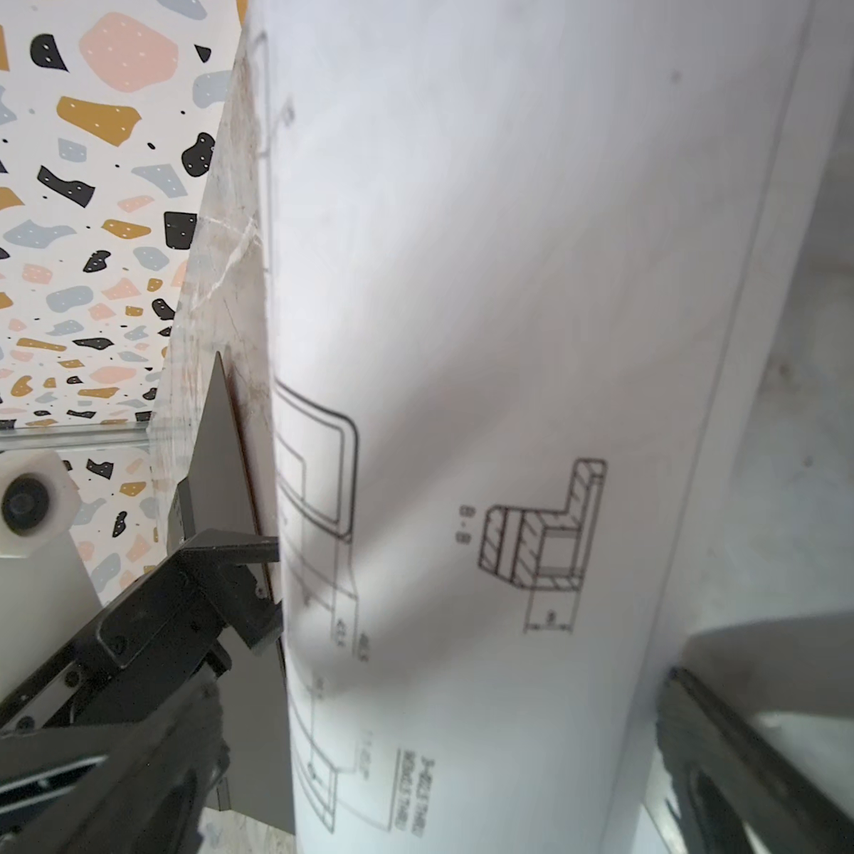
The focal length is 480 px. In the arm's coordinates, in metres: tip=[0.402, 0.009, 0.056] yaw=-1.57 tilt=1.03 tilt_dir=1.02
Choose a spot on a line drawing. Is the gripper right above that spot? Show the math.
Line drawing: pixel (534, 544)
Going straight down, the gripper lands at: (565, 641)
Offset right in the picture ≈ 0.017 m, after correcting for the viewing angle (in raw pixels, the point is left of the landing spot)
Offset up in the picture ≈ 0.030 m
Picture right, in the arm's axes = (cos(yaw), sin(yaw)) = (cos(-1.57), sin(-1.57)) = (0.001, -1.000)
Picture up, in the arm's axes = (-sin(yaw), cos(yaw)) = (1.000, 0.001)
Move = offset right × picture right + offset up × picture up = 0.017 × (0.001, -1.000) + 0.030 × (1.000, 0.001) = (0.030, -0.017) m
Target = tip + move = (0.402, 0.009) + (0.030, -0.017) = (0.432, -0.008) m
Distance to move = √(0.030² + (-0.017)²) = 0.034 m
Lined up (within 0.02 m)? 0.034 ≥ 0.02, so no
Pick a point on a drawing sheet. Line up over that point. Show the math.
Drawing sheet: pixel (529, 170)
Going straight down, the gripper lands at: (565, 641)
Offset right in the picture ≈ 0.032 m, after correcting for the viewing angle (in raw pixels, the point is left of the landing spot)
Offset up in the picture ≈ 0.081 m
Picture right, in the arm's axes = (cos(yaw), sin(yaw)) = (cos(-1.57), sin(-1.57)) = (0.001, -1.000)
Picture up, in the arm's axes = (-sin(yaw), cos(yaw)) = (1.000, 0.001)
Move = offset right × picture right + offset up × picture up = 0.032 × (0.001, -1.000) + 0.081 × (1.000, 0.001) = (0.081, -0.032) m
Target = tip + move = (0.402, 0.009) + (0.081, -0.032) = (0.483, -0.023) m
Distance to move = √(0.081² + (-0.032)²) = 0.087 m
Already lined up (within 0.02 m)? 0.087 ≥ 0.02, so no
